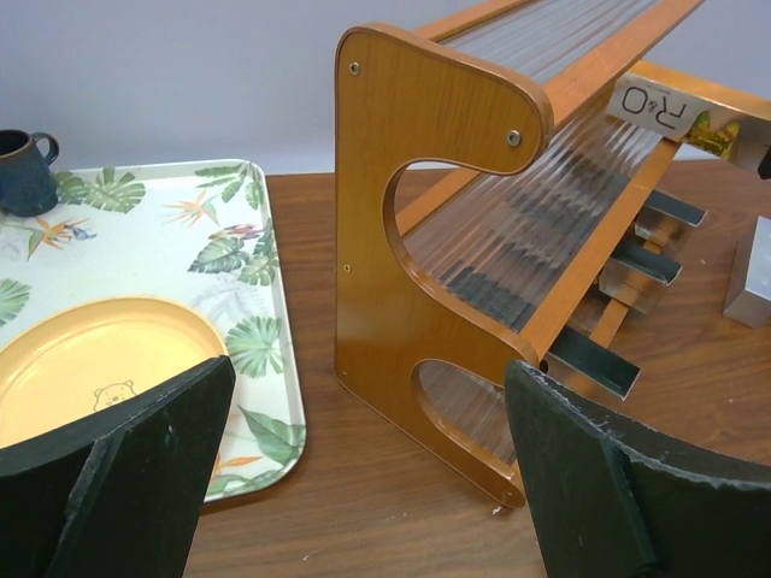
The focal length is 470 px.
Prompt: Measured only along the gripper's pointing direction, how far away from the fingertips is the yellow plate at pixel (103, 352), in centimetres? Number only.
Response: 16.0

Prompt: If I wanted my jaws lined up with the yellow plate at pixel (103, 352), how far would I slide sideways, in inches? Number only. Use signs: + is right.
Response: -9.9

